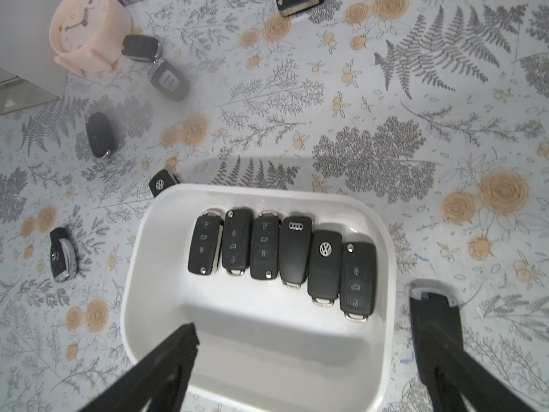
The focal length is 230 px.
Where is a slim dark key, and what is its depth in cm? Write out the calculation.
Pixel: (359, 252)
Endpoints: (340, 281), (375, 282)
Span in pixels = √((375 − 340)² + (282 − 281)²) = 35 px
Actual span ≈ 3.2 cm
Distance from the camera = focal length × actual span ÷ span in pixels = 230 × 3.2 ÷ 35 = 21.0 cm
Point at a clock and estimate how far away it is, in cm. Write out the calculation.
Pixel: (92, 24)
Endpoints: (49, 37), (124, 37)
Span in pixels = 124 − 49 = 75 px
Actual span ≈ 12.7 cm
Distance from the camera = focal length × actual span ÷ span in pixels = 230 × 12.7 ÷ 75 = 38.9 cm
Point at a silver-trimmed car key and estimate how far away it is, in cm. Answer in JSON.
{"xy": [208, 229], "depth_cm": 26.9}
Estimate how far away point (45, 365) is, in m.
0.315
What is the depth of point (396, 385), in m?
0.213
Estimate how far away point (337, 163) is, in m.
0.263
